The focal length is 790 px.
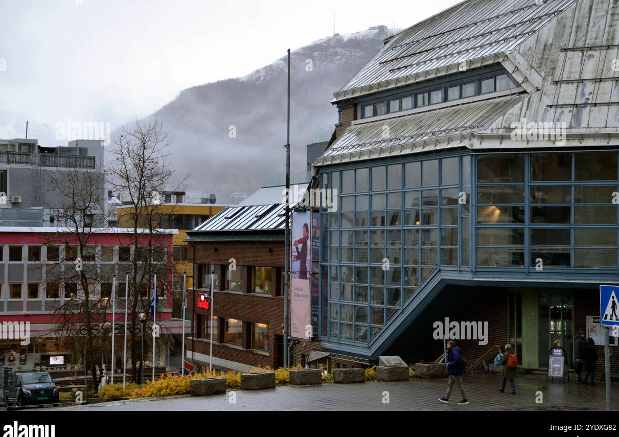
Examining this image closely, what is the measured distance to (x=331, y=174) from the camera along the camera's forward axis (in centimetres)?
3326

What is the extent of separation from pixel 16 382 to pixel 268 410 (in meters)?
23.4

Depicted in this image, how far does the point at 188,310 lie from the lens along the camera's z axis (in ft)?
186

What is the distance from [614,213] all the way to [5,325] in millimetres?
46061

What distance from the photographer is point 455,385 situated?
2436cm

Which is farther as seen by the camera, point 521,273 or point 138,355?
point 138,355

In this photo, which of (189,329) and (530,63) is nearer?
(530,63)

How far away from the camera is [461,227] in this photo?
26.6 m

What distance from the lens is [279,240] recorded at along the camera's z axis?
43.5m

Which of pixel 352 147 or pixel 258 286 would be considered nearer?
pixel 352 147

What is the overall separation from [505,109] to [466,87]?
11.1ft

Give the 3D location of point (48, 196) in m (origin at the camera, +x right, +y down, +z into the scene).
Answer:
(-23.48, -2.02, 70.89)

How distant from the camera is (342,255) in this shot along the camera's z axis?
32.7 m

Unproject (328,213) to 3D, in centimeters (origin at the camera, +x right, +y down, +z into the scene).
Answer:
(82, -19, 3344)

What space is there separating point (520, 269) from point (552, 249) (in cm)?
122

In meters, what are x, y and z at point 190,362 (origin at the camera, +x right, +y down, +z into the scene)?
(-8.18, 9.94, 54.33)

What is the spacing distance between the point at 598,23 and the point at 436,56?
6.96 metres

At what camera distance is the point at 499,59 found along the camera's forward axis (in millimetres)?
27838

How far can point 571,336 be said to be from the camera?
90.5ft

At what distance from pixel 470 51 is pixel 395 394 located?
14684 millimetres

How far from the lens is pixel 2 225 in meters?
61.2

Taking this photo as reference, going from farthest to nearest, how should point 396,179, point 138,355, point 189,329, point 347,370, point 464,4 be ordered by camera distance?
point 189,329 > point 138,355 > point 464,4 > point 396,179 > point 347,370

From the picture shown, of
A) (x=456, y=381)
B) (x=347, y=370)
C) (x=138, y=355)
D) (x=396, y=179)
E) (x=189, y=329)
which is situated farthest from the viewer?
(x=189, y=329)
